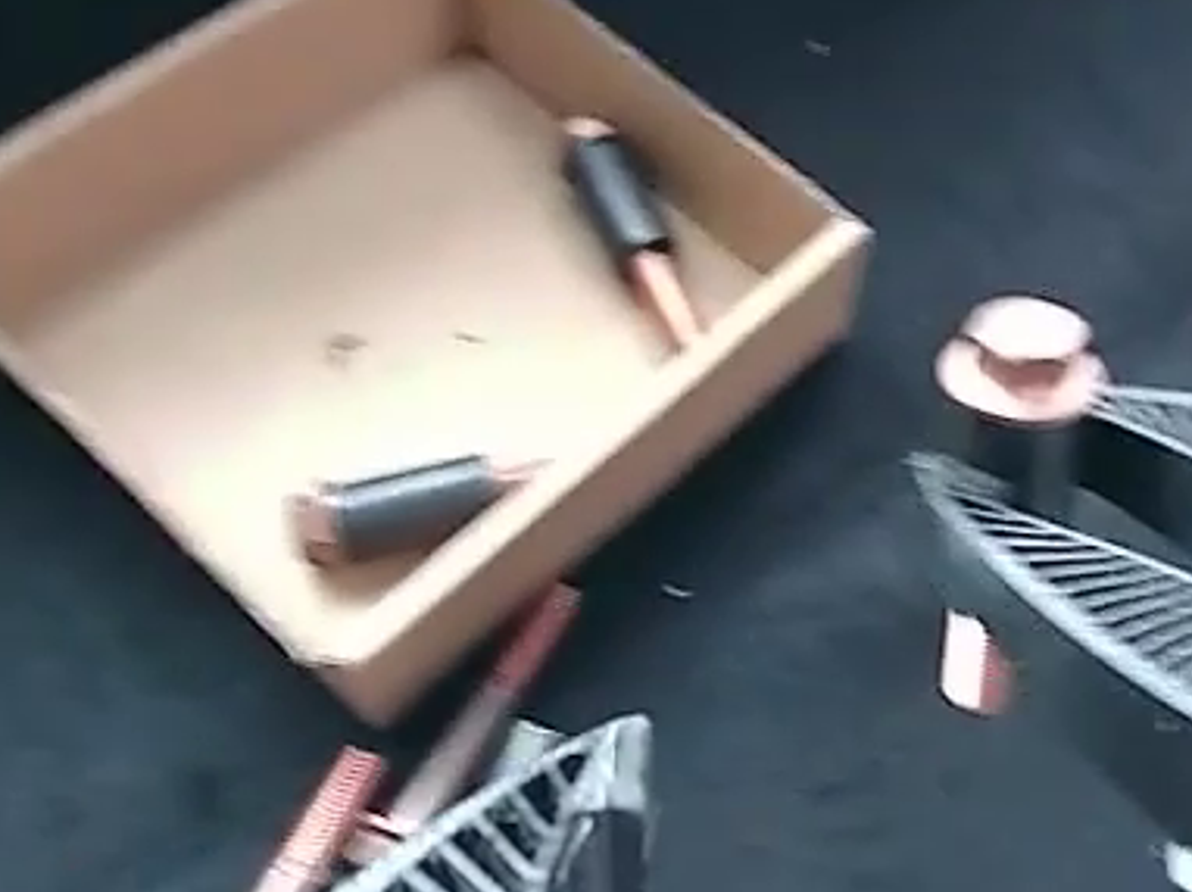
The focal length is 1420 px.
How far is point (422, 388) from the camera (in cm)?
33.3
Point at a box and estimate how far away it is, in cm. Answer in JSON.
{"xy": [35, 279], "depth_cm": 33.3}
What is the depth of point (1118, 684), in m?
0.167
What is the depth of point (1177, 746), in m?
0.163
